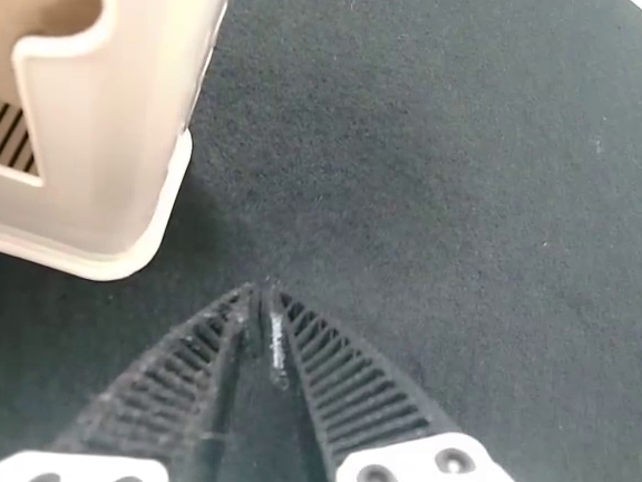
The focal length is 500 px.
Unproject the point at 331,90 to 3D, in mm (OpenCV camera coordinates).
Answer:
(6, -80, 268)

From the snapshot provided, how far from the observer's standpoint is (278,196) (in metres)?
0.234

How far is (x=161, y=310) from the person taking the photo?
0.198 metres

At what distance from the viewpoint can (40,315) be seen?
18.3 cm

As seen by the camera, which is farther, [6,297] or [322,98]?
[322,98]

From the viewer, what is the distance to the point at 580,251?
28.7 centimetres

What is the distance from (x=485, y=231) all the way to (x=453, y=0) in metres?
0.165

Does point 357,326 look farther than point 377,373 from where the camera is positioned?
Yes

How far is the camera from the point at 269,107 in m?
0.251

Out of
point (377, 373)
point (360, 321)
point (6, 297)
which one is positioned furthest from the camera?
point (360, 321)

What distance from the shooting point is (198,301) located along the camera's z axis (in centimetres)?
20.3

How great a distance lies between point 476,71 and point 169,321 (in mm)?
238

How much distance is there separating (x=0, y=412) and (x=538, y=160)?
11.55 inches

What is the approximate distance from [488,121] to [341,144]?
10.2 centimetres

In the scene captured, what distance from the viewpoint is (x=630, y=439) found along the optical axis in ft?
0.830

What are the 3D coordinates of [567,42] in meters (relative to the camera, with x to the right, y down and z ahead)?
(0.177, -0.142, 0.359)

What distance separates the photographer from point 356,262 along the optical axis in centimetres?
23.5
